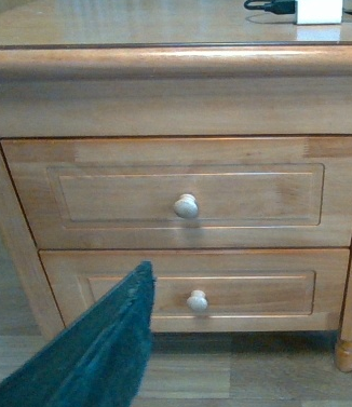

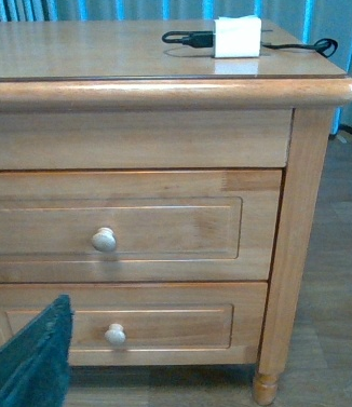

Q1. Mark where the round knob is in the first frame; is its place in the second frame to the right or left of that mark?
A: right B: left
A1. B

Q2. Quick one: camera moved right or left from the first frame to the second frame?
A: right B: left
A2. A

